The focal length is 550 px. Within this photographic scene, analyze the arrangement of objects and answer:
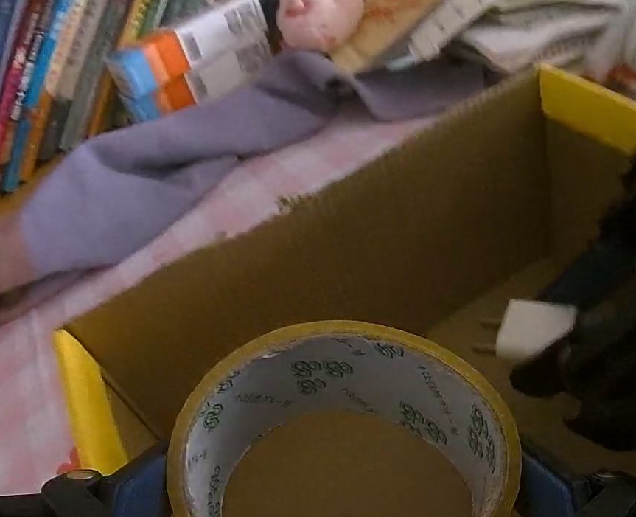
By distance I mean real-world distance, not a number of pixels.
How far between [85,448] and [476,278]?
203 mm

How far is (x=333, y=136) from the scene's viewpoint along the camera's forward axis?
466 millimetres

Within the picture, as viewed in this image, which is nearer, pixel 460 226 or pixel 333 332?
pixel 333 332

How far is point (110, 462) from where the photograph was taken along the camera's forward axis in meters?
0.15

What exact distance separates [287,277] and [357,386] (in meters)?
0.07

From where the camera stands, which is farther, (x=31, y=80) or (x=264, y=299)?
(x=31, y=80)

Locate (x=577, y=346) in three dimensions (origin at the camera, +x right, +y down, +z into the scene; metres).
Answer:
(0.075, 0.024, 0.146)

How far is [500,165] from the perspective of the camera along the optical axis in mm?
241

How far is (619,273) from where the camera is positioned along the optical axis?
0.556 feet

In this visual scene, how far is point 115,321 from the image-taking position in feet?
0.62

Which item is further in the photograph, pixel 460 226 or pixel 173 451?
pixel 460 226

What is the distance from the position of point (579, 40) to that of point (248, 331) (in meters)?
0.36

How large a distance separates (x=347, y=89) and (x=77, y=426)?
0.39 m

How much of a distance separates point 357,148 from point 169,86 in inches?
7.15

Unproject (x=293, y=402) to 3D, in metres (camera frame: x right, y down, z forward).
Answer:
(-0.007, 0.042, 0.156)

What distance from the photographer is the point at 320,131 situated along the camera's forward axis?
0.48 metres

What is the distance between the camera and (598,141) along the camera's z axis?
213mm

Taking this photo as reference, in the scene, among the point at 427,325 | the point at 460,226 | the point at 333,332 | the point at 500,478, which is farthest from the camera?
the point at 427,325

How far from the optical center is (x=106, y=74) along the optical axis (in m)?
0.49

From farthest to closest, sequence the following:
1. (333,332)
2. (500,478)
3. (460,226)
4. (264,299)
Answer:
(460,226)
(264,299)
(333,332)
(500,478)

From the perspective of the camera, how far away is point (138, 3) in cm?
46.6

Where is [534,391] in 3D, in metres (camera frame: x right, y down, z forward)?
(0.081, 0.049, 0.191)

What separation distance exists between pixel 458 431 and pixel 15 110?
1.645ft
